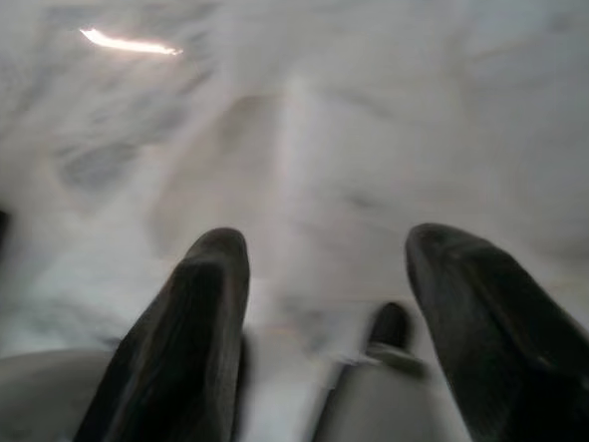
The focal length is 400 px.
Q1. How far back from the lens is the spot at pixel [52, 189] in centimeters?
A1. 88.2 centimetres

Q2. depth from camera for the spot at pixel [113, 6]
Give it in centimeters.
A2. 92.1 centimetres

Q3. Distance between the spot at pixel [478, 36] and the spot at pixel [52, 189] please
Give it in centimeters.
A3. 97.6 centimetres

Q4. Looking at this photo, what's the depth of the spot at pixel [31, 269] in centimeters?
A4. 86.7 centimetres

